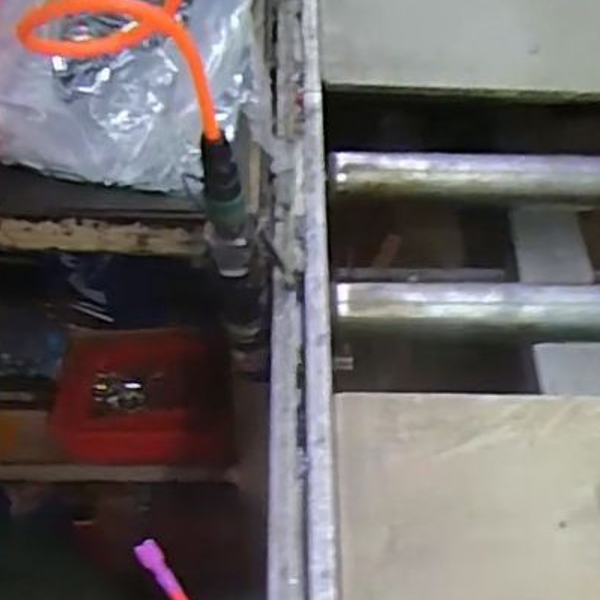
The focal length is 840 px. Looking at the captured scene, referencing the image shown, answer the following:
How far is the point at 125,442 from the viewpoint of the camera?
3.068ft

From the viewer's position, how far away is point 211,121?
49.4 cm

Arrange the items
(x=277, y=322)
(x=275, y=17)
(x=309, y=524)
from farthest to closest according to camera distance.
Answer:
(x=275, y=17)
(x=277, y=322)
(x=309, y=524)

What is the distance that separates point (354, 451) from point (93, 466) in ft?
1.613

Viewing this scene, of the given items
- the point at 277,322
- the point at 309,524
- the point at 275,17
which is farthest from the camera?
the point at 275,17

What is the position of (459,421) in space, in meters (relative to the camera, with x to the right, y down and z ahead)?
(0.109, 0.084, 0.575)

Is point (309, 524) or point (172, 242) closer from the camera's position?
point (309, 524)

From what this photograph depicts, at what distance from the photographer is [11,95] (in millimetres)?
637

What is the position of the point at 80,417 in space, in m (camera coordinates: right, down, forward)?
(-0.247, 0.132, 0.955)

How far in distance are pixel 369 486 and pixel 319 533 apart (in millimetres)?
44

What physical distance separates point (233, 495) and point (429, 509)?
0.493 meters

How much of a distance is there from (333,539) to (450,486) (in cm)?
8.7

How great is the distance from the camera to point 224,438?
37.13 inches

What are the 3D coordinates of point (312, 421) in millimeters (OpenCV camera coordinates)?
(8, 83, 570)

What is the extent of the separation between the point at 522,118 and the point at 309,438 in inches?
19.50

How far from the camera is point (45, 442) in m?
0.953

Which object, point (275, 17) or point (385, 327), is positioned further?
point (275, 17)

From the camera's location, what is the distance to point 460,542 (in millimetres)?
527

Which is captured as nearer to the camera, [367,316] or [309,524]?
[309,524]

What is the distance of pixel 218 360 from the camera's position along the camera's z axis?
958 millimetres

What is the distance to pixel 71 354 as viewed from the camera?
98.5 centimetres

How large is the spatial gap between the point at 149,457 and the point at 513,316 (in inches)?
18.65

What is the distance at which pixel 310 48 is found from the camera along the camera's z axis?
79.8 cm
